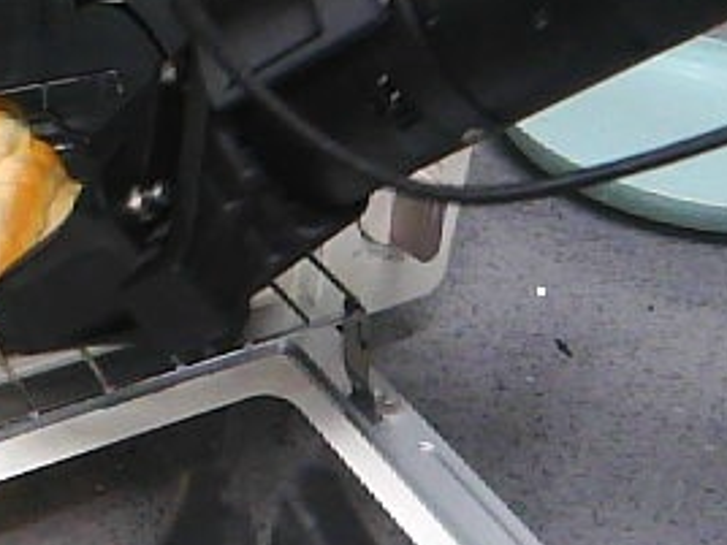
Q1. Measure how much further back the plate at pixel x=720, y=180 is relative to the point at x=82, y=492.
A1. About 9.1 inches.

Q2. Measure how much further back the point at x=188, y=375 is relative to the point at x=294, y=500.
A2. About 12.8 inches.

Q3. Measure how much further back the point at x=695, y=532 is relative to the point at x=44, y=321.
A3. About 4.6 inches.

